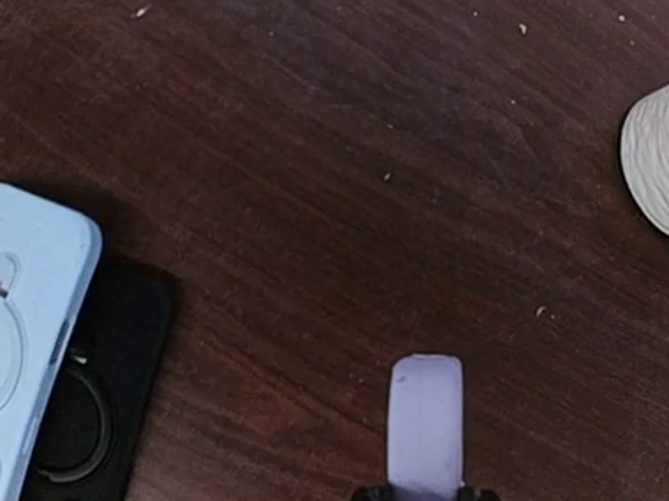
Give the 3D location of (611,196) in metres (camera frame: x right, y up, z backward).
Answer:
(0.163, 0.031, -0.324)

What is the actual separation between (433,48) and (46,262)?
9.11 inches

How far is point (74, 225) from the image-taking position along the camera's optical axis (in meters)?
0.24

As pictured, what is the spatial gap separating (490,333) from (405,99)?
0.430 feet

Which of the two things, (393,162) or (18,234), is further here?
(393,162)

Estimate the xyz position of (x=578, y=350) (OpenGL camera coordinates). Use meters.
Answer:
(0.130, -0.056, -0.301)

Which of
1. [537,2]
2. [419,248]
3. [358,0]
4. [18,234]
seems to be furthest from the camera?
[537,2]

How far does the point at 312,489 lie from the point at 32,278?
0.507 ft

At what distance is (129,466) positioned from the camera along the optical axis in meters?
0.24

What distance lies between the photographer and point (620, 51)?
13.76 inches

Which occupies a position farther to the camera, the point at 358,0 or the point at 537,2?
the point at 537,2

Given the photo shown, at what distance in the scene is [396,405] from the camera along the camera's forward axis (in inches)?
3.74

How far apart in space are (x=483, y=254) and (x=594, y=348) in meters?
0.08

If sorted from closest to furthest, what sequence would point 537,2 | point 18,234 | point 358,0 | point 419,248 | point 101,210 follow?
point 18,234
point 101,210
point 419,248
point 358,0
point 537,2

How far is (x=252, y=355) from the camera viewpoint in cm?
27.2

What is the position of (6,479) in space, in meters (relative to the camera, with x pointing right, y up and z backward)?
(-0.137, -0.094, -0.210)

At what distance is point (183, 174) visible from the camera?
282mm

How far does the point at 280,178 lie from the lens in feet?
0.95

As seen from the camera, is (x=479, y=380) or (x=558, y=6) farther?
(x=558, y=6)

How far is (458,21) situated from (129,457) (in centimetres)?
29.0

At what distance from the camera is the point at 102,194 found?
273 mm

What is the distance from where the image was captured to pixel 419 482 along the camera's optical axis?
0.289 ft

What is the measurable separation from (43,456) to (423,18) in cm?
30.1
